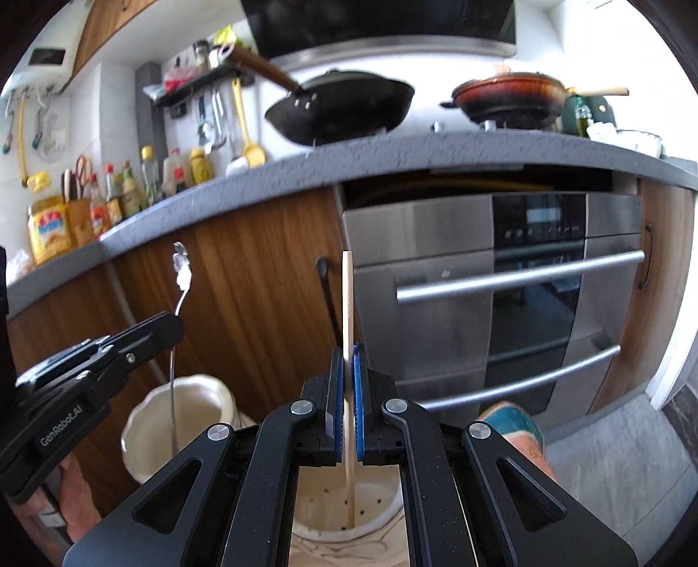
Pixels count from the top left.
<question>Which of point (238,256) and point (427,400) is at the front, depth-wise?</question>
<answer>Point (238,256)</answer>
<question>Estimate the real-world distance between point (132,310) and point (503,134). Answer in centimetres.</question>
<answer>Approximately 69.5 cm</answer>
<question>From the camera, how far is point (132,310), in centimetres?</question>
<answer>Approximately 42.0 cm</answer>
<question>Which of the two, point (570,223) or point (503,134), is further from the camera?</question>
<answer>Point (570,223)</answer>
<question>What distance separates point (362,197) from point (314,174), in centimetres?</question>
<answer>Approximately 7.8 cm</answer>
<question>I need to know: is point (314,174) over 50 cm from the camera?</question>
<answer>No</answer>
